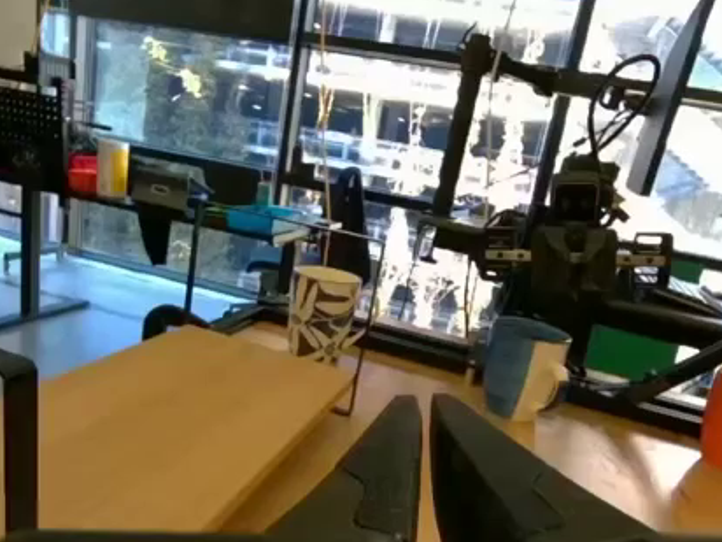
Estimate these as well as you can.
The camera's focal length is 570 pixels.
<question>Which direction, left or right as seen by the camera, moves the blue mug seen at 528,344 horizontally farther from the white flowered mug seen at 325,286?</question>
<answer>right</answer>
<question>Which edge should a side-to-side scan start from, left or right, if the white flowered mug seen at 325,286 is meant to come ahead of the blue mug seen at 528,344?</question>
<answer>left</answer>
<question>To put the wooden board seen at 174,421 at the image centre by sliding the object itself, should it move right or left?</question>
<answer>right</answer>
